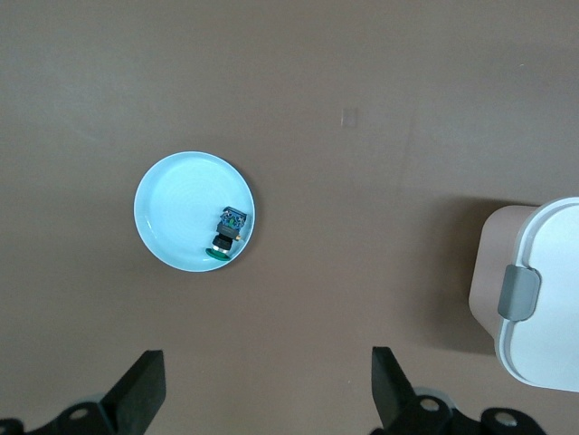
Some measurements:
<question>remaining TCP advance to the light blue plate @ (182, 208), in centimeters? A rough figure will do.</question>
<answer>39</answer>
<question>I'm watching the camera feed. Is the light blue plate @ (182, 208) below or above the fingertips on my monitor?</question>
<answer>Above.</answer>
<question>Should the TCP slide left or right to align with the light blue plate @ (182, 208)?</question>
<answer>left</answer>
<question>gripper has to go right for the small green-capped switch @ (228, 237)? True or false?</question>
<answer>False.</answer>
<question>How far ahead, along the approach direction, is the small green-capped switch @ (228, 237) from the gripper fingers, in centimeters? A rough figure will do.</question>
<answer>37</answer>
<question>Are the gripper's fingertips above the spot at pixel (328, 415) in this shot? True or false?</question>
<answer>True.</answer>
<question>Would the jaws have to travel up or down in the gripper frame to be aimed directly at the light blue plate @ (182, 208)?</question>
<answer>up</answer>
